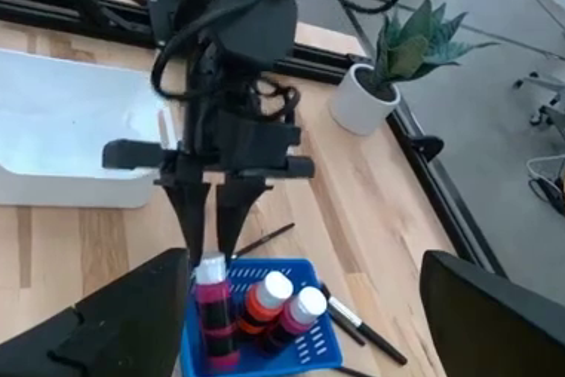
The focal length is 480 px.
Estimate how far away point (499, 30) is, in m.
4.375
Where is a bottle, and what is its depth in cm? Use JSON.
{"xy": [306, 307], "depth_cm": 41.9}
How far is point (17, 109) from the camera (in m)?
0.526
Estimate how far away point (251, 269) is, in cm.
48.7
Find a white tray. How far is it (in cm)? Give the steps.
Position in the image: (45, 107)
Edges: (60, 205), (73, 61)
Apparent size = sqrt((73 - 60)^2 + (205 - 61)^2) = 145 px
Real size: about 15.6 cm
Distance = focal length * real size / apparent size = 480 * 15.6 / 145 = 51.6 cm
